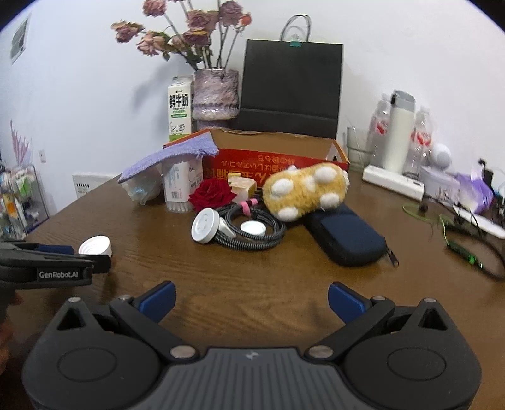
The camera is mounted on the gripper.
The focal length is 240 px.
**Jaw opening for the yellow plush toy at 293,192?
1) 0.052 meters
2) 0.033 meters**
1)

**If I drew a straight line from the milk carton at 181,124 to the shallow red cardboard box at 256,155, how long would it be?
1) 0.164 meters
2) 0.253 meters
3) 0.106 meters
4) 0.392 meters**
4)

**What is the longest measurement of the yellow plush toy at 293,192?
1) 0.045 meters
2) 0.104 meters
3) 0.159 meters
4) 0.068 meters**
2)

